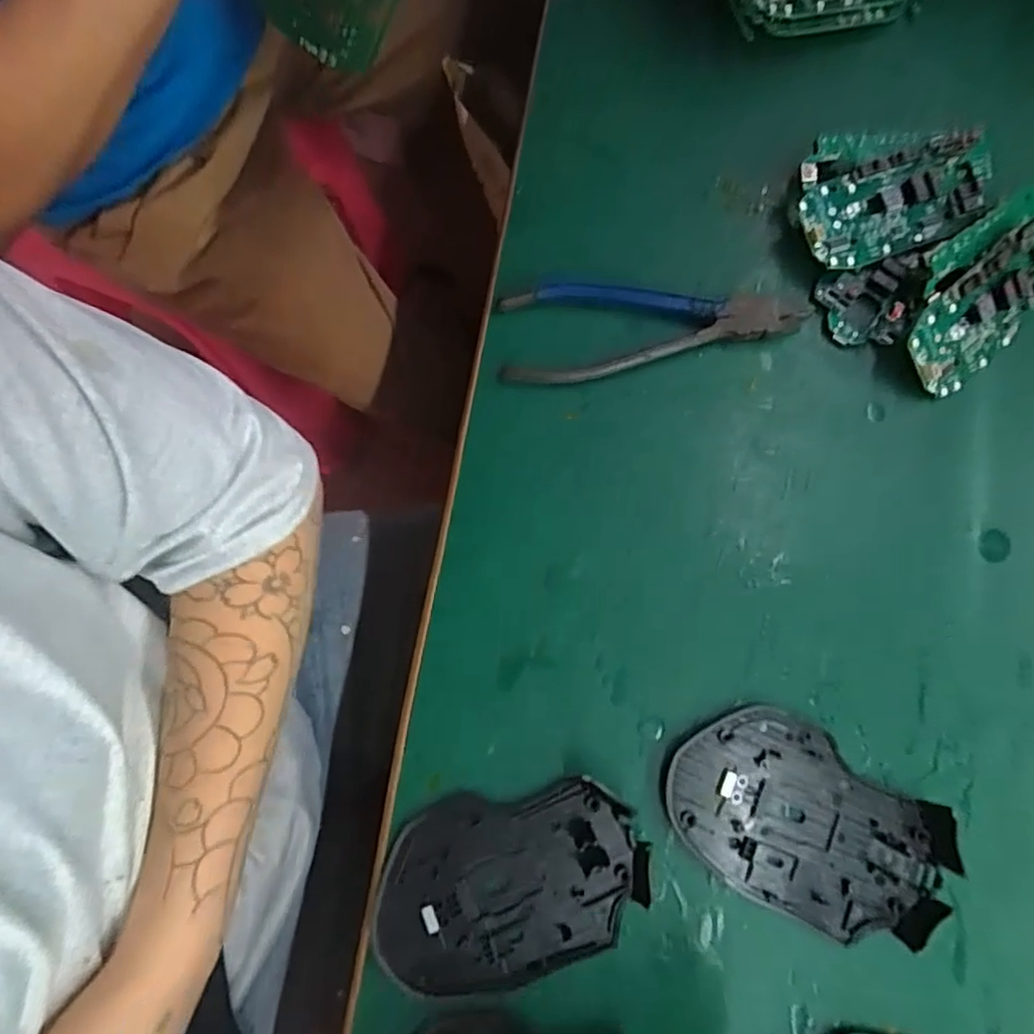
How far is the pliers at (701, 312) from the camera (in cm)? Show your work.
Edge pixels: (497, 312), (810, 312)
True size across the line of sight ~ 15.4 cm
Apparent size = 810 - 497 = 313 px
Focal length ~ 620 px
Depth = focal length * true size / apparent size = 620 * 15.4 / 313 = 30.5 cm
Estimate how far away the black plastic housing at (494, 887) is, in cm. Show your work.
Edge pixels: (378, 887), (649, 887)
True size across the line of sight ~ 11.3 cm
Apparent size = 649 - 378 = 271 px
Depth = focal length * true size / apparent size = 620 * 11.3 / 271 = 25.9 cm
